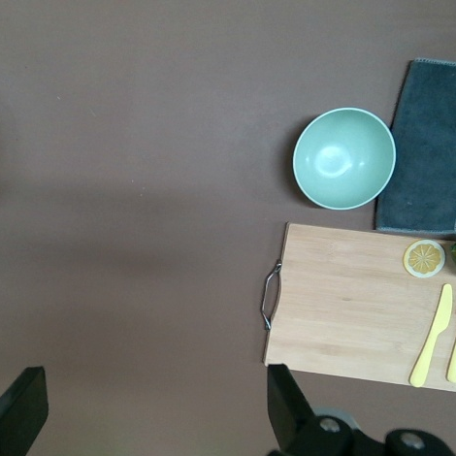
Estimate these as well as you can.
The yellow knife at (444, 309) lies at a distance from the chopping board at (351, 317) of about 0.14 m.
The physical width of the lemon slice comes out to 0.06 m.
